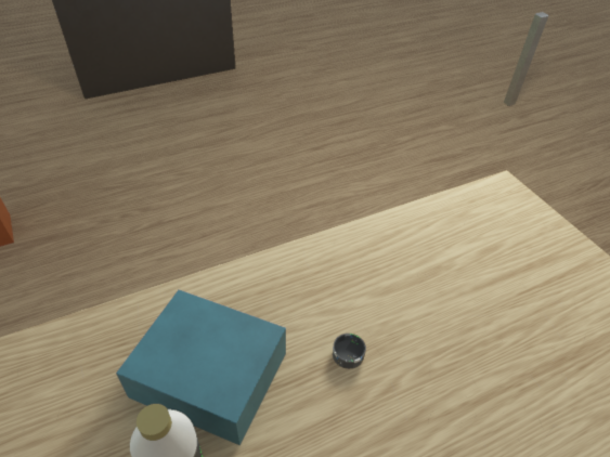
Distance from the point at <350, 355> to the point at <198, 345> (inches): 8 inches
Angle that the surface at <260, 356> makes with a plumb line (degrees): 90 degrees
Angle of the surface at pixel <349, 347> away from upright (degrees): 89 degrees
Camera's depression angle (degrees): 44 degrees
